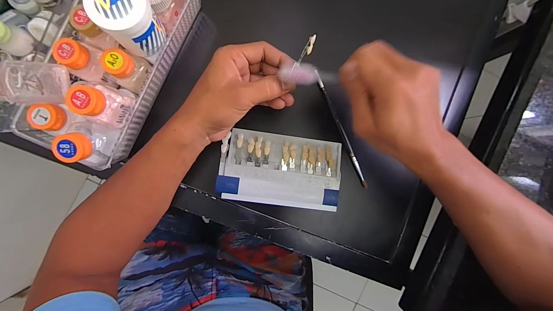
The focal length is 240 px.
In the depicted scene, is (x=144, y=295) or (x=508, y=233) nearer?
(x=508, y=233)

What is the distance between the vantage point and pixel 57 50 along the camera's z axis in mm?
264

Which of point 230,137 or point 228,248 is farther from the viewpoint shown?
point 228,248

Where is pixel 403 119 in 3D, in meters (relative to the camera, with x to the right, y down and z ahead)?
(0.124, -0.035, 0.239)

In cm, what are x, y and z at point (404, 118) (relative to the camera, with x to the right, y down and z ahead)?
(12.5, -3.6, 23.8)

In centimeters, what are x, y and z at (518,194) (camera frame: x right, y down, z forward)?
(25.6, 4.1, 25.7)

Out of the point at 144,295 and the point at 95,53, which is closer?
the point at 95,53

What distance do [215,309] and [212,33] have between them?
433 mm

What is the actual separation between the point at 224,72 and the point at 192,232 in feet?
1.24

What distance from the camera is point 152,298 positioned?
416 millimetres

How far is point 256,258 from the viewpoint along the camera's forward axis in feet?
1.58

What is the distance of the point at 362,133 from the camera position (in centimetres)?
26.7

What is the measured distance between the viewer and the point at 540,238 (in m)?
0.25

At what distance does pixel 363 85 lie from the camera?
248 mm

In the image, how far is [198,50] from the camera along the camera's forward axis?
37.3 cm

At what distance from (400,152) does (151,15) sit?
301 mm

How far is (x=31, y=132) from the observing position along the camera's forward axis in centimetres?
28.4

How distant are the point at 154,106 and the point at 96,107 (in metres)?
0.10

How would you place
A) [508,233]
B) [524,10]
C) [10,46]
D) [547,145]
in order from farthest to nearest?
1. [524,10]
2. [547,145]
3. [10,46]
4. [508,233]

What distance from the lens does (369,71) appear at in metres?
0.24

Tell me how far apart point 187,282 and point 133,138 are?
10.85 inches

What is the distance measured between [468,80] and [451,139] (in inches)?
7.58

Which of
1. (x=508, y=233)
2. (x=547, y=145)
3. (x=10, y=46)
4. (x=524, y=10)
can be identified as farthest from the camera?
(x=524, y=10)
